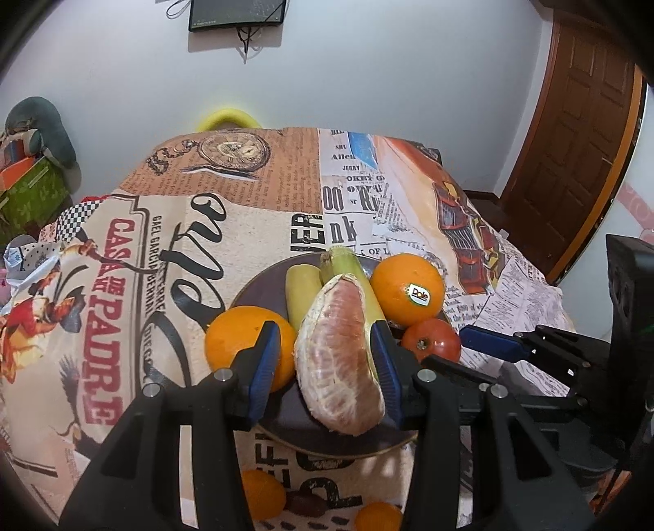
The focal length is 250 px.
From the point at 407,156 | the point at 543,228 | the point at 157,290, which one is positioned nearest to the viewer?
the point at 157,290

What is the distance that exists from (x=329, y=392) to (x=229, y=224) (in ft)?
0.762

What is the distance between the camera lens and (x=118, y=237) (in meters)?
0.230

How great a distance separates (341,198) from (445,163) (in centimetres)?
150.0

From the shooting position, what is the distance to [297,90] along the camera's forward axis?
0.966 meters

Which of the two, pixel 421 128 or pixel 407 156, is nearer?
pixel 407 156

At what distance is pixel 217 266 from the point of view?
0.793ft

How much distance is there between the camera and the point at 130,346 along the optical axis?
16.2cm

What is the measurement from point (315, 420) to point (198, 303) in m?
0.138

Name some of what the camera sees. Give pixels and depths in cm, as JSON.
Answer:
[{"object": "peeled pomelo wedge", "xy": [339, 360], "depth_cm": 13.7}, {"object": "dark plate", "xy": [262, 282], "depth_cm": 22.2}, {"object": "red tomato", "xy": [431, 341], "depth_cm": 15.8}, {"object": "printed tablecloth", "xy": [123, 286], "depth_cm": 19.4}]

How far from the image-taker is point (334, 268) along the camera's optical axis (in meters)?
0.187

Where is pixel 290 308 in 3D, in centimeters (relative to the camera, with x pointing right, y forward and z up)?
(-2.9, 19.4, -3.6)

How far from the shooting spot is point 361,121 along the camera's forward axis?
1.167 metres

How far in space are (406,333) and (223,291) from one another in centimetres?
16.6

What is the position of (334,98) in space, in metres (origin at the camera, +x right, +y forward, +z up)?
(0.030, 1.038, 0.805)

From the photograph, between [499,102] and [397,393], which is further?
[499,102]

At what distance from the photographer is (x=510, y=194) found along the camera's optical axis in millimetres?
1659

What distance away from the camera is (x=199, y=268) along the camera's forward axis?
9.00 inches
